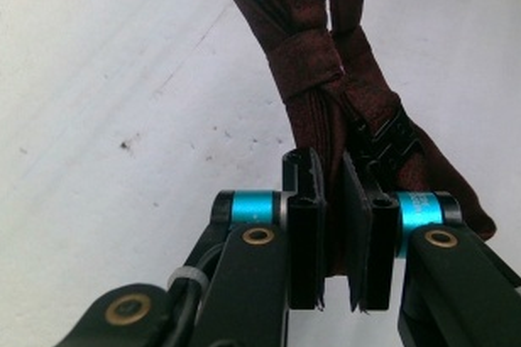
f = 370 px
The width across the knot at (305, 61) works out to 1.7 cm.
